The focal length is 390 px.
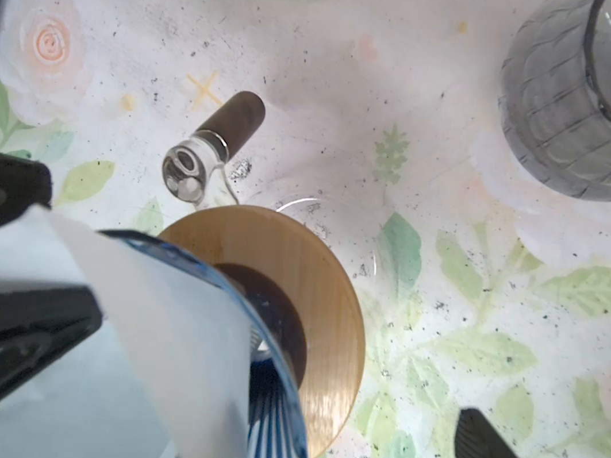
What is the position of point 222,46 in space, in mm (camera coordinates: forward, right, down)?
(273, -57, -119)

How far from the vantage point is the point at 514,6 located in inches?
8.26

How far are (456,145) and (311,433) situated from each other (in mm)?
171

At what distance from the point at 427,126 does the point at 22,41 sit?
1.062 feet

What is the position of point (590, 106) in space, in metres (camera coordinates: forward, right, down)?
(0.134, 0.109, -0.044)

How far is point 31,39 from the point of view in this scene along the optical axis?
1.063 feet

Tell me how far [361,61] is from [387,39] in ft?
0.068

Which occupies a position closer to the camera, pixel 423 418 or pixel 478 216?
pixel 478 216

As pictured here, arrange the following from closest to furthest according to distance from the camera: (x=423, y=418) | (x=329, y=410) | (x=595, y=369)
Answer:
(x=329, y=410)
(x=595, y=369)
(x=423, y=418)

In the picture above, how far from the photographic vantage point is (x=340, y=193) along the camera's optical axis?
10.15 inches

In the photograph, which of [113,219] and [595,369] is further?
[113,219]

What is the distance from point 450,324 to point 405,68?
0.513 ft

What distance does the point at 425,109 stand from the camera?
23.3 cm

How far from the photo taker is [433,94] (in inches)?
9.08

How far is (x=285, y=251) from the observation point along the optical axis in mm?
142

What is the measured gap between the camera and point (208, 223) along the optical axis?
0.497 feet

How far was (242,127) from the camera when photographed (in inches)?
8.08
